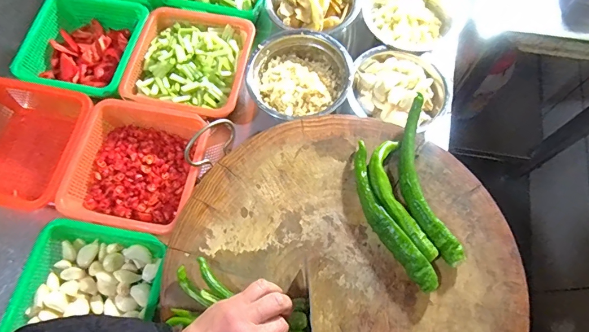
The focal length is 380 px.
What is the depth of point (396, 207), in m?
0.447
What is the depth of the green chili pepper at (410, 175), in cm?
46.5
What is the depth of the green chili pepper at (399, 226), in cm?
45.5
